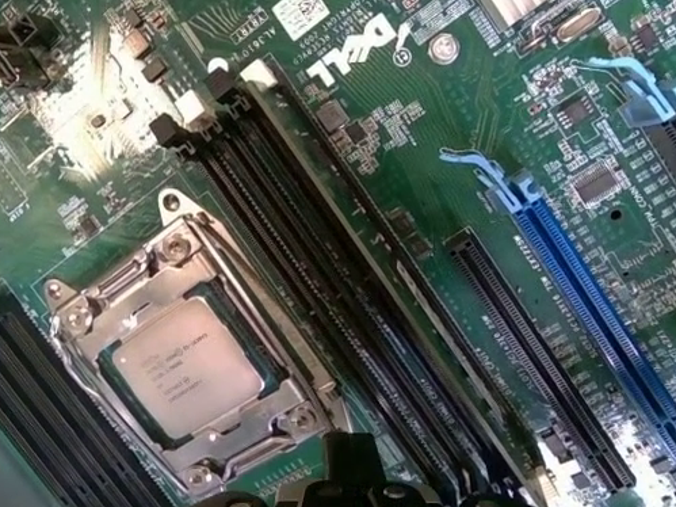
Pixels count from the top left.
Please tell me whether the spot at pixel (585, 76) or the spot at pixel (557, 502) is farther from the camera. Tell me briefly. The spot at pixel (557, 502).
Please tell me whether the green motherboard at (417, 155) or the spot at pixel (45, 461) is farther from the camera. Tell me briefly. The spot at pixel (45, 461).
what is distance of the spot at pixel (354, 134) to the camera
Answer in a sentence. Its depth is about 15.7 centimeters.
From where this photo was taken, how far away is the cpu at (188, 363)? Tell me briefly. Maybe 17.4 centimeters.
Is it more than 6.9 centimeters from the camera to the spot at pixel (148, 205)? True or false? true
